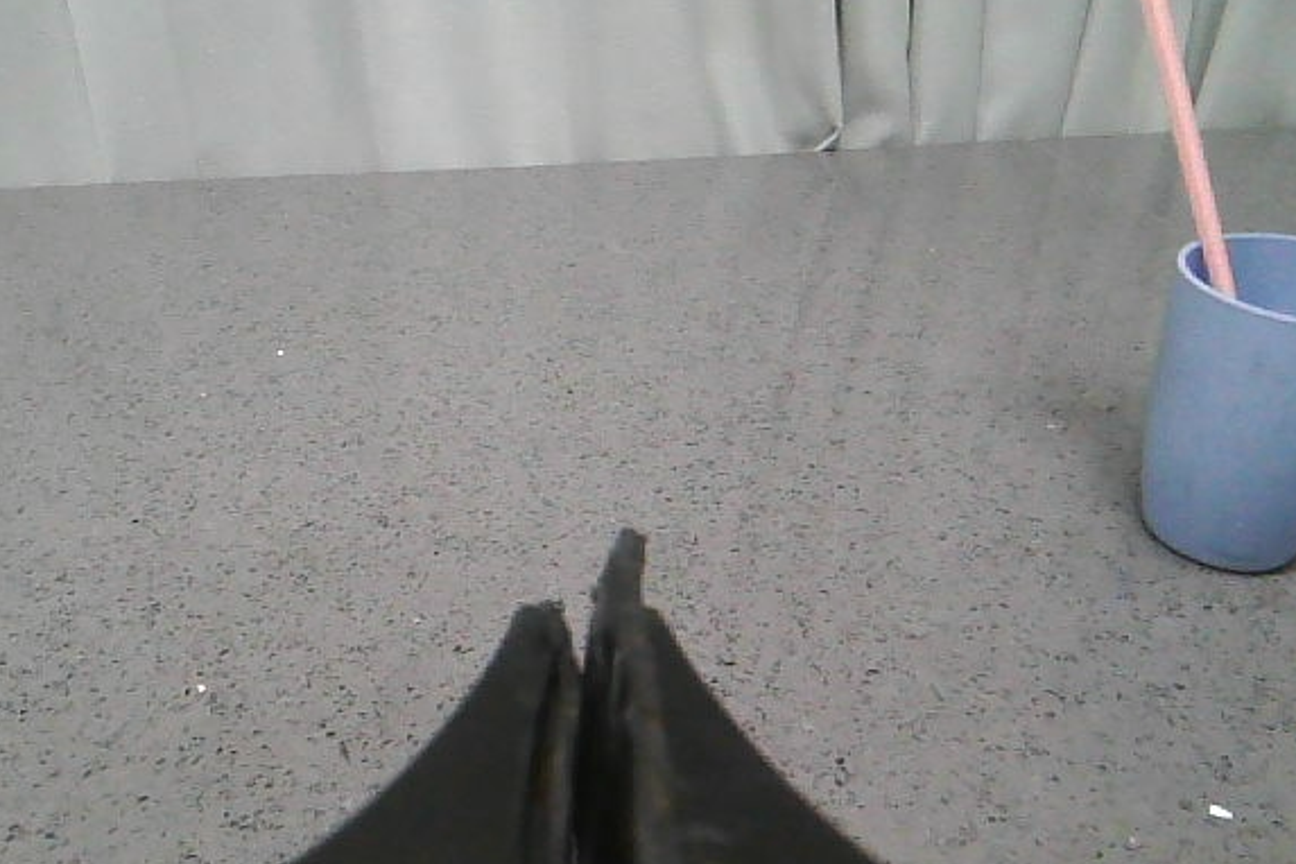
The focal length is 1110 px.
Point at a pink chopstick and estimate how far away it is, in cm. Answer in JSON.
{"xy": [1197, 177], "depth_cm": 38.7}
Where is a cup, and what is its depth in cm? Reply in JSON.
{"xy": [1233, 428], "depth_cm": 38.0}
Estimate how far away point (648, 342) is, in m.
0.571
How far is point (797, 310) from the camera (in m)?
0.601
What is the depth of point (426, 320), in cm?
59.6
